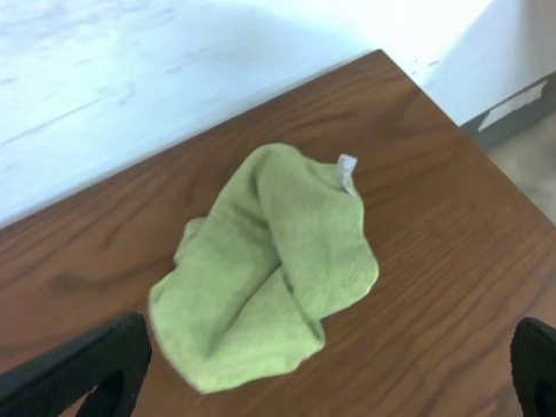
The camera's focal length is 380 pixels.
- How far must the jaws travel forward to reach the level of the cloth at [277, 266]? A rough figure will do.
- 154 millimeters.
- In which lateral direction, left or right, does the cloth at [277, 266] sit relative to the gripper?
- Left.
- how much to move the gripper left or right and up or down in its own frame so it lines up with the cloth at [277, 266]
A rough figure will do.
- 36 millimeters to the left, 79 millimeters down.
